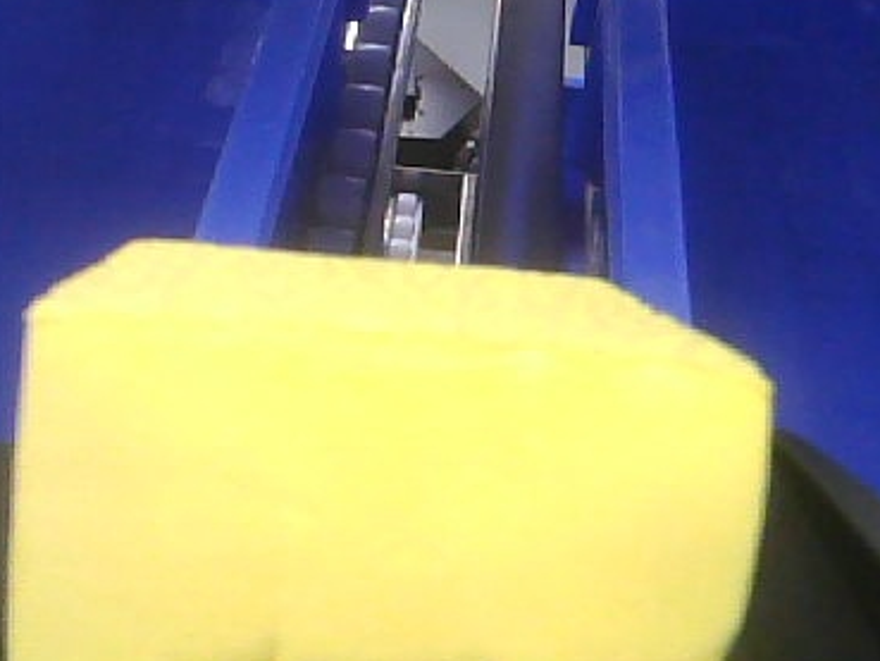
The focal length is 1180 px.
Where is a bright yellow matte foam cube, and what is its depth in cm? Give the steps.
Location: (382, 535)
Endpoints: (16, 523), (755, 546)
Size in pixels = √((755 - 16)² + (546 - 523)²) = 739 px
Physical size ≈ 5.0 cm
Distance = focal length · physical size / size in pixels = 1180 · 5.0 / 739 = 8.0 cm
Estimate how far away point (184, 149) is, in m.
0.593
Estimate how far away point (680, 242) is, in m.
0.324
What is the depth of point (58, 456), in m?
0.077
